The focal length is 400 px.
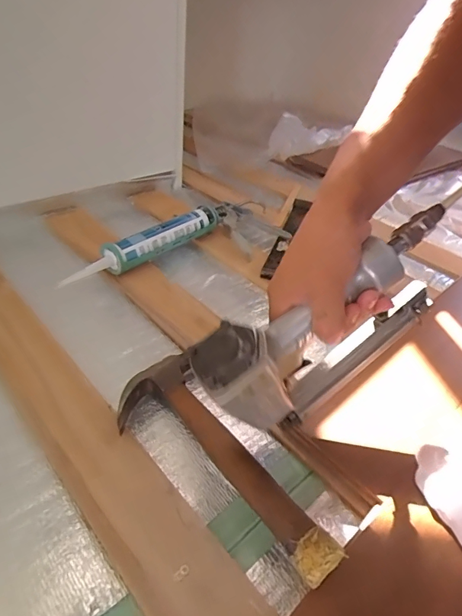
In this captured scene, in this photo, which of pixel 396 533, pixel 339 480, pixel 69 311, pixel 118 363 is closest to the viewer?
pixel 396 533

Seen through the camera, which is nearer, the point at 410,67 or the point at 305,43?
the point at 410,67

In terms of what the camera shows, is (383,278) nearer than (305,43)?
Yes

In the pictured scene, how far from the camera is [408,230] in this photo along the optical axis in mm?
354

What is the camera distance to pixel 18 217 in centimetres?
73.5

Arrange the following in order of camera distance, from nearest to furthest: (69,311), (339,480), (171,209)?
(339,480), (69,311), (171,209)

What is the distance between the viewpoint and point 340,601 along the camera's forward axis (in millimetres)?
322

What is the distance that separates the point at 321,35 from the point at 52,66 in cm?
107.4

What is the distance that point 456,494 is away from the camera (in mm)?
380

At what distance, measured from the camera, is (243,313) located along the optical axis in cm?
62.3

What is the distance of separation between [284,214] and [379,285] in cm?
58.8

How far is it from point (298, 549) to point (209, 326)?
332mm

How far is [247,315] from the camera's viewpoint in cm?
62.1

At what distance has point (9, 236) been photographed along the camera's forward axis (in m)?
0.71

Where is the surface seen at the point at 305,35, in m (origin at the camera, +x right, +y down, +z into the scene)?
(0.234, -0.855, 1.259)

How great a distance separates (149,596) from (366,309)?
29.6 cm

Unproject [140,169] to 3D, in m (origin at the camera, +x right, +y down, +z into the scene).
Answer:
(-0.236, -0.361, 1.047)

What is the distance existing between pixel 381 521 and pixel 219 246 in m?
0.54

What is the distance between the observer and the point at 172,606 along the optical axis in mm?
325

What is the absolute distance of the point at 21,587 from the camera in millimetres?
322

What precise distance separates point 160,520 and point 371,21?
1.65 metres

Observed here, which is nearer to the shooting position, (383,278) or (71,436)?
(383,278)

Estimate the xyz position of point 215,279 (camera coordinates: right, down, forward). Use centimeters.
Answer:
(-2.7, -4.9, 68.9)
